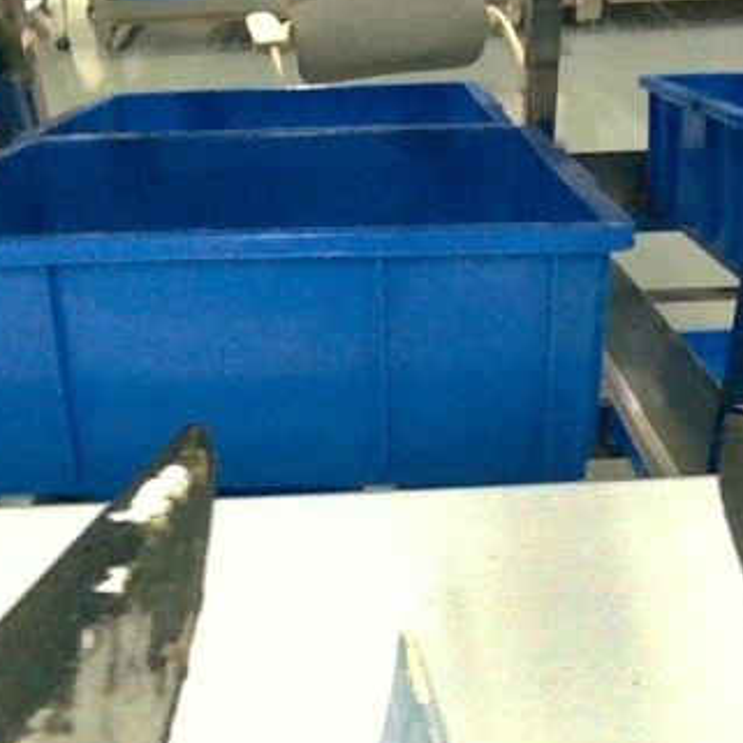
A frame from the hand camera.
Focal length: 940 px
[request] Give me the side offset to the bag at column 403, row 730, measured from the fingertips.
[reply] Left: 0.6 cm.
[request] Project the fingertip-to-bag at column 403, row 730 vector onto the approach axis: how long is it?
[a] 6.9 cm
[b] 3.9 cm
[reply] a
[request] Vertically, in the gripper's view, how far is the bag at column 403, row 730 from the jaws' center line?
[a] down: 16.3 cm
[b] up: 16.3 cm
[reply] a
